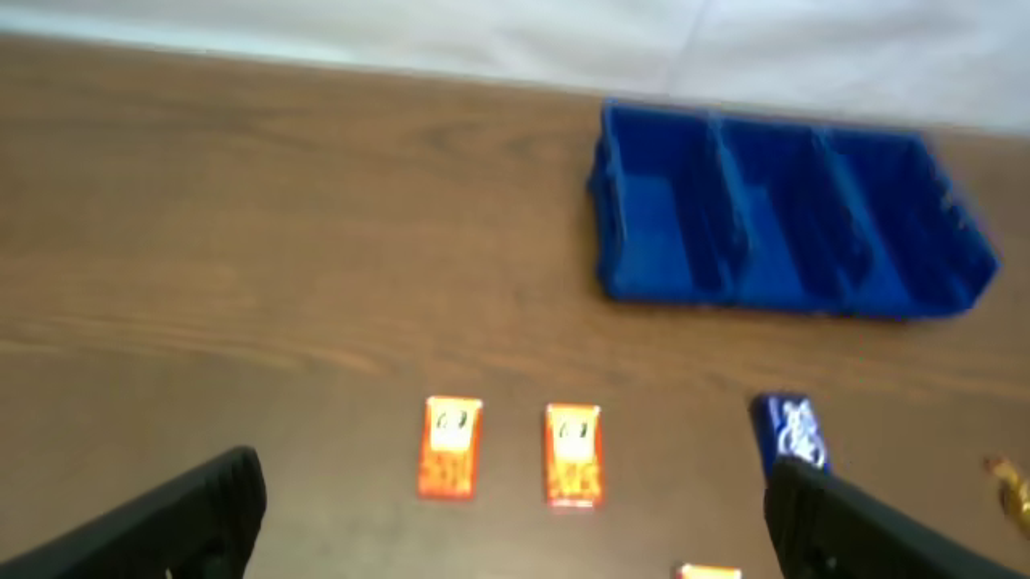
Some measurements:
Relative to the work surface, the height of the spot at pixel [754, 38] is 83 mm.
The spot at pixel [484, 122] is 0 mm above the work surface.
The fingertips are 258 mm off the work surface.
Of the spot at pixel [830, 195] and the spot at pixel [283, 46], the spot at pixel [283, 46] is lower.
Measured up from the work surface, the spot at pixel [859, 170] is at 32 mm.
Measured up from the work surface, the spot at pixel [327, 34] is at 36 mm.
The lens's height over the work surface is 358 mm.
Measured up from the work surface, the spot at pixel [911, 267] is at 20 mm.
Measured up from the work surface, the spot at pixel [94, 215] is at 0 mm.
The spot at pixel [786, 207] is 21 mm above the work surface.
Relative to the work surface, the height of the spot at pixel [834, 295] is 34 mm.
